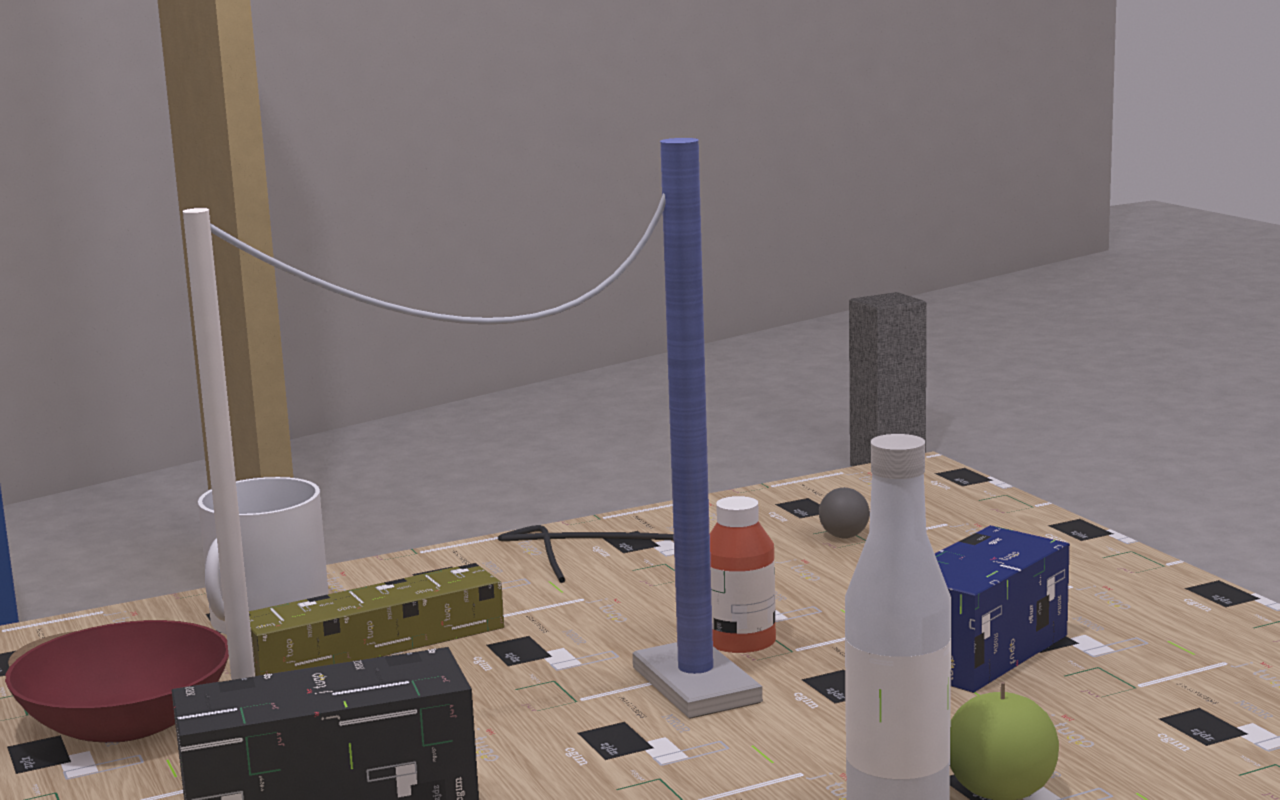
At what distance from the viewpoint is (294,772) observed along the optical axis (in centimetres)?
103.8

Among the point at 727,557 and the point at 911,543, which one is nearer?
the point at 911,543

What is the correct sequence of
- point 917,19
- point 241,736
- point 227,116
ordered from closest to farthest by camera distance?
1. point 241,736
2. point 227,116
3. point 917,19

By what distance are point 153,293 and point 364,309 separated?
549 millimetres

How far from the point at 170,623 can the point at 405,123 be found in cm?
328.7

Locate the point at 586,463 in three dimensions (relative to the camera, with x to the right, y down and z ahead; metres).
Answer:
(-0.121, 0.143, 4.172)

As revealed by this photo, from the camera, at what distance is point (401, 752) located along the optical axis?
105.4 centimetres

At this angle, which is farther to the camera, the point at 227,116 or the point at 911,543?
the point at 227,116

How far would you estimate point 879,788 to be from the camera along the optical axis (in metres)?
1.056

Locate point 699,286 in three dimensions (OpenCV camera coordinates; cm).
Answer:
(3.8, -7.3, 119.6)

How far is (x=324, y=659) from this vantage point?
1.326m

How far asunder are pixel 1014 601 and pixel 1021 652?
43mm

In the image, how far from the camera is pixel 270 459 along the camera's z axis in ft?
10.649

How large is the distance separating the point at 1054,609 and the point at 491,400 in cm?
347.3

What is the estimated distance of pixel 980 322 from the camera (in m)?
5.351

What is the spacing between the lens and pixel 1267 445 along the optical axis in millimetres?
4115

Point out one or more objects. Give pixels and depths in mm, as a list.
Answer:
- bowl (115, 677): 1299 mm
- bottle (897, 641): 1028 mm

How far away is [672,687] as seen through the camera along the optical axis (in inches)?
49.05
